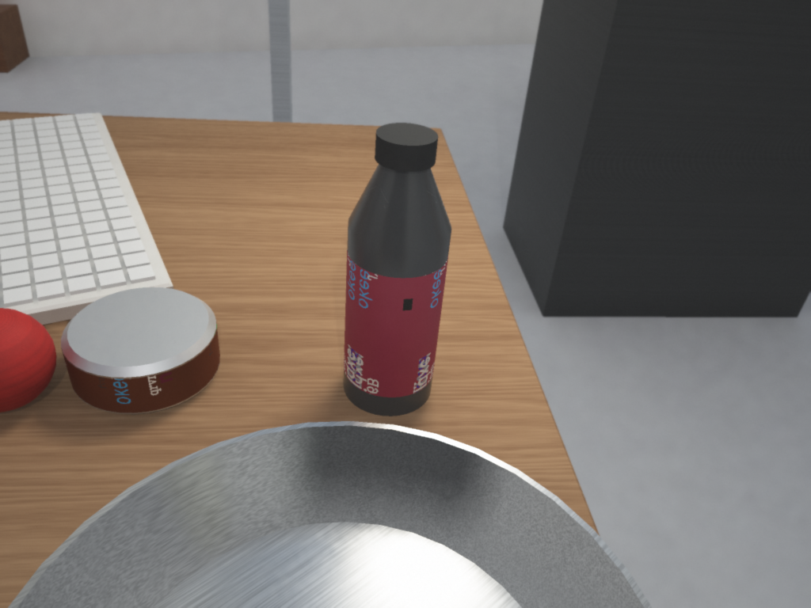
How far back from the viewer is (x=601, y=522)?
1113 millimetres

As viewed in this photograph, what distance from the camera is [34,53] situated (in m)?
2.94

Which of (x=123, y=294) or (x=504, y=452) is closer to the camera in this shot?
(x=504, y=452)

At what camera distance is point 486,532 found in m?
0.31

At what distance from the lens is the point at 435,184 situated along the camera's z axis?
0.33 m

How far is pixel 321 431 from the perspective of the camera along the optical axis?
318 mm

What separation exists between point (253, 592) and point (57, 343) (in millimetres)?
226

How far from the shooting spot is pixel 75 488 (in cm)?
33.3

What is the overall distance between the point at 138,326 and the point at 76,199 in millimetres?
225

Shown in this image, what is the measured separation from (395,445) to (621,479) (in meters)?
0.99

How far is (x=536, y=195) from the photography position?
5.375ft

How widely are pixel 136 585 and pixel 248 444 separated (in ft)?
0.24

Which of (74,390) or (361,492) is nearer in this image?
(361,492)

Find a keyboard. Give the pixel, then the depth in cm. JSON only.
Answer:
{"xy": [68, 219], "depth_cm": 51.6}

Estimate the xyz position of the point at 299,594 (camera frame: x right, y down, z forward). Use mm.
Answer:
(-46, 127, 291)

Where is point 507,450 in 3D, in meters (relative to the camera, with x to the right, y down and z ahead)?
(0.057, 0.082, 0.375)

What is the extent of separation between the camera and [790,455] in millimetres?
1275
